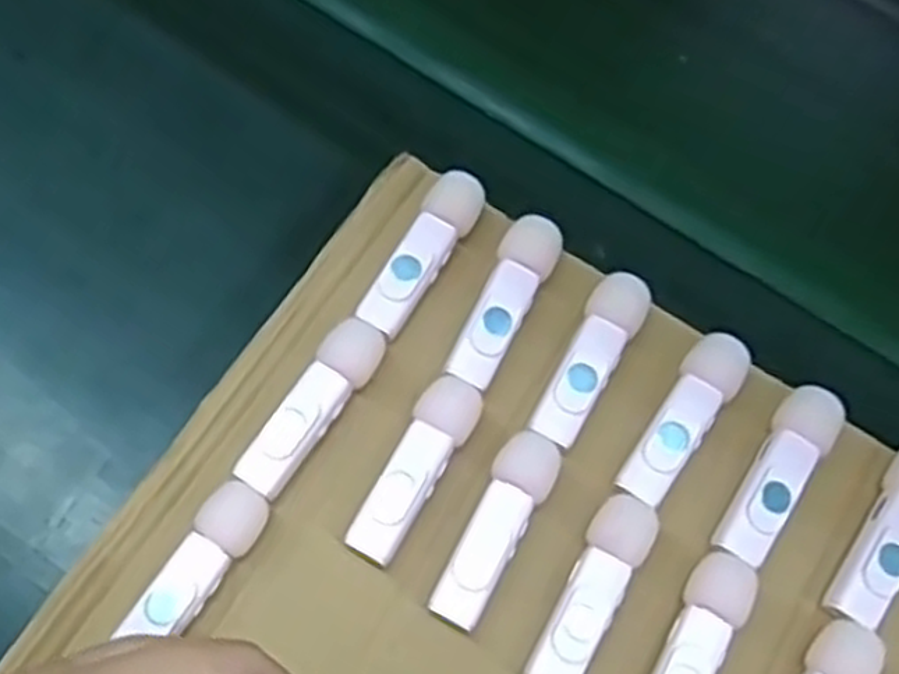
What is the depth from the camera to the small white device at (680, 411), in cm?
33.0
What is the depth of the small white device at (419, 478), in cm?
32.4
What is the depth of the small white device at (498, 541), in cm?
31.9
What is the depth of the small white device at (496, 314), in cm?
34.4
